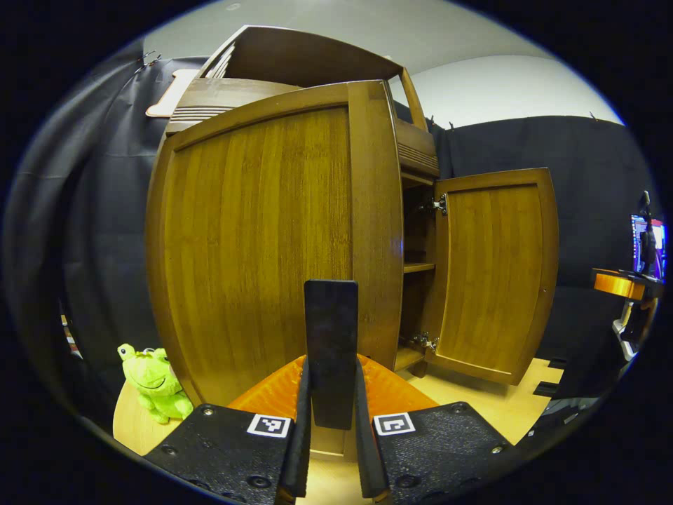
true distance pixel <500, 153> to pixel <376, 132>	1553 millimeters
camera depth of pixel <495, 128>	971 millimeters
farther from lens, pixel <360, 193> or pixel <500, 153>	pixel <500, 153>
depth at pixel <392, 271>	147 millimeters
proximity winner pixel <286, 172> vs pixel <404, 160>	pixel <286, 172>
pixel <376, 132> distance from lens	145 millimeters
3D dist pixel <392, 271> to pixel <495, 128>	1606 millimeters
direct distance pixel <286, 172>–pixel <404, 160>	334 millimeters
